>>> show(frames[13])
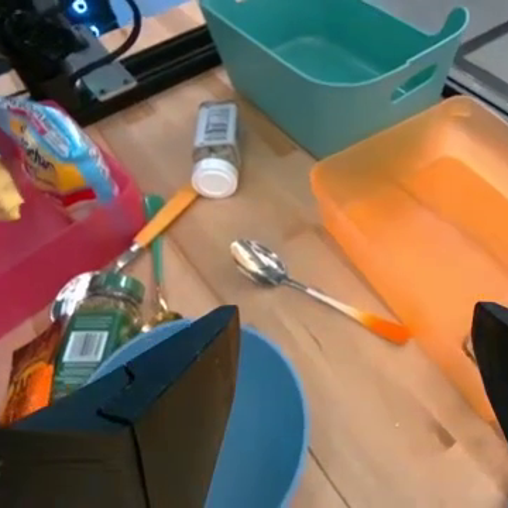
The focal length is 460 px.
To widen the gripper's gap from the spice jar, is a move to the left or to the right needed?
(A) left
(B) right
(B)
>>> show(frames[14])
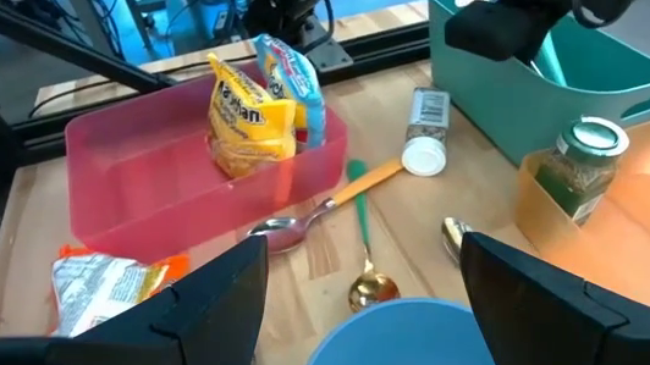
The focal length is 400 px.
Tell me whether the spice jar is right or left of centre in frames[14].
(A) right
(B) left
(A)
